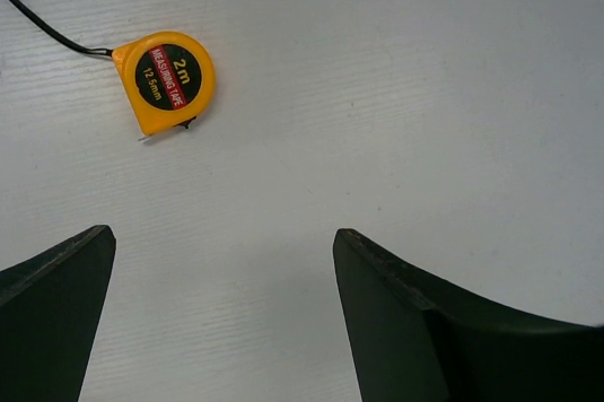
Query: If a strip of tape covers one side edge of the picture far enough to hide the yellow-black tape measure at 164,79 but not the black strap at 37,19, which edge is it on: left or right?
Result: right
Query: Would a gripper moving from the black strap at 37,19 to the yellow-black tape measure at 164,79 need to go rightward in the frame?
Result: yes
